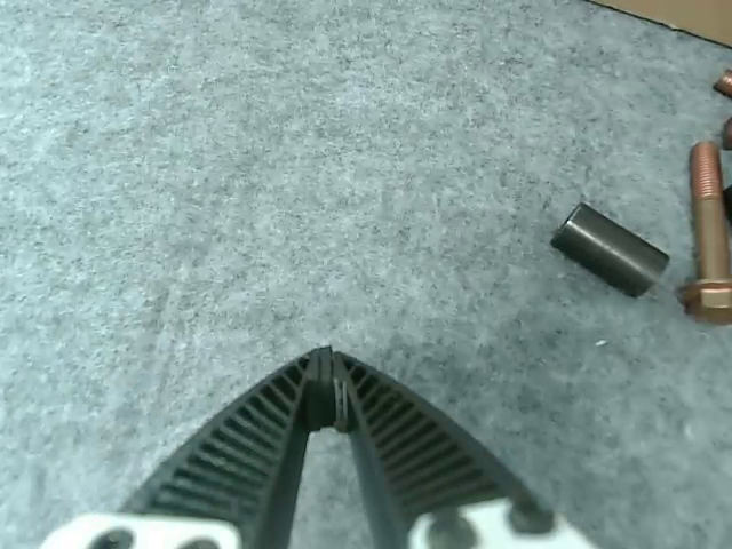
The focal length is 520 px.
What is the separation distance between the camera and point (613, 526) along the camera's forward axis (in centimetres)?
15.3

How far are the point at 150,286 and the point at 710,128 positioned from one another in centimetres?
22.9

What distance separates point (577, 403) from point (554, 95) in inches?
5.04

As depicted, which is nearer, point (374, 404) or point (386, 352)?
point (374, 404)

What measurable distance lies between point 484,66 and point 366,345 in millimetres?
135

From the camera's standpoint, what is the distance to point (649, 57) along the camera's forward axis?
0.745 feet

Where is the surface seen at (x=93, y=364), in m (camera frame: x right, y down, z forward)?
(-0.089, 0.029, 0.171)

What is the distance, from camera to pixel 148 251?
0.616 ft

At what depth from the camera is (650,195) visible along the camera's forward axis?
19.9cm

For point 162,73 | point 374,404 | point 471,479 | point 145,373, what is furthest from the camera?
point 162,73

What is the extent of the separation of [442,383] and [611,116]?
0.134 metres

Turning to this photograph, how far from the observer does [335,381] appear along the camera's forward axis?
11.4 centimetres

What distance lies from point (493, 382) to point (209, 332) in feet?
0.317

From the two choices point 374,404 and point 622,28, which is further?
point 622,28

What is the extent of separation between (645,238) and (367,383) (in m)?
0.134

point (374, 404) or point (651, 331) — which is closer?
point (374, 404)

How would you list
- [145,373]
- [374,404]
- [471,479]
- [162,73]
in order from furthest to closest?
1. [162,73]
2. [145,373]
3. [374,404]
4. [471,479]

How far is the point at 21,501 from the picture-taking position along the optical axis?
0.154m

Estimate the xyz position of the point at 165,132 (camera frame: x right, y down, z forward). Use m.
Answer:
(-0.080, -0.057, 0.209)

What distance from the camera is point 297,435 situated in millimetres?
103

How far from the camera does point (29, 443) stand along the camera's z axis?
6.33 inches

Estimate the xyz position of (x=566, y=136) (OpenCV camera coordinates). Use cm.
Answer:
(8.2, -5.6, 20.9)

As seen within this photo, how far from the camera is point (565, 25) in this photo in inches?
9.22
